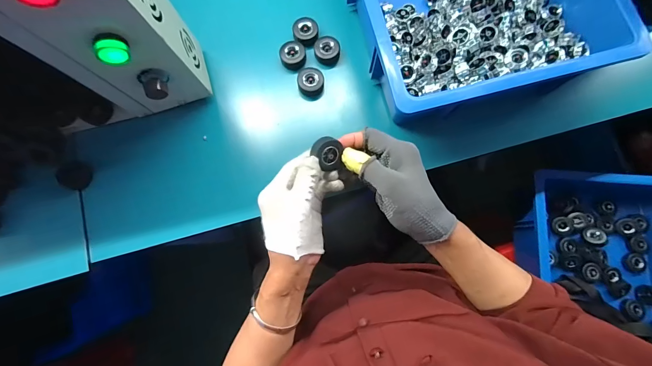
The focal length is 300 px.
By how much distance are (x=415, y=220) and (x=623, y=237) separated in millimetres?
589

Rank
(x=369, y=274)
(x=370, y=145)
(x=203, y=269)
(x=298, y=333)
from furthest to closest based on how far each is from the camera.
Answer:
1. (x=203, y=269)
2. (x=369, y=274)
3. (x=298, y=333)
4. (x=370, y=145)

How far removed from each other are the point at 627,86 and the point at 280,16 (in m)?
0.685

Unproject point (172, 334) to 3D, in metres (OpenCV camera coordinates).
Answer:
(-0.537, 0.532, 1.056)

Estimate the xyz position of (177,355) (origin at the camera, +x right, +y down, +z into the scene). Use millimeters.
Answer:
(-517, 600, 1049)

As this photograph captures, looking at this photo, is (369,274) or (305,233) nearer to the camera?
(305,233)

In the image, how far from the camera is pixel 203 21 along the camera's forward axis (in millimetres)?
634

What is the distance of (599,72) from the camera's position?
50.5 centimetres

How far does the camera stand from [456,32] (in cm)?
38.8

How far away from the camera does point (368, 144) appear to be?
355 millimetres

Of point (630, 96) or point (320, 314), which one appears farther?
point (630, 96)

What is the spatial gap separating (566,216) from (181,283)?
120.2 cm

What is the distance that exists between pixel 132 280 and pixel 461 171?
1.209m

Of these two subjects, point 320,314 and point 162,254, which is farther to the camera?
point 162,254

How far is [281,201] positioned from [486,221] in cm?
103.8

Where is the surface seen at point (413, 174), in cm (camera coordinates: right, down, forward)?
(9.7, -0.9, 33.6)

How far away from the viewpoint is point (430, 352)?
0.889 feet

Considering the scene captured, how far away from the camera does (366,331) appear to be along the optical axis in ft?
1.072

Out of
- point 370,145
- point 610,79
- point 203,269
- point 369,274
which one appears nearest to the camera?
point 370,145

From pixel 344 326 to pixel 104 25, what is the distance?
0.400 metres

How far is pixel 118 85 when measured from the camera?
0.345 meters

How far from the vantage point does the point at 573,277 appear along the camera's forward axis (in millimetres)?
598

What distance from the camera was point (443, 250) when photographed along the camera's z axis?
358 mm
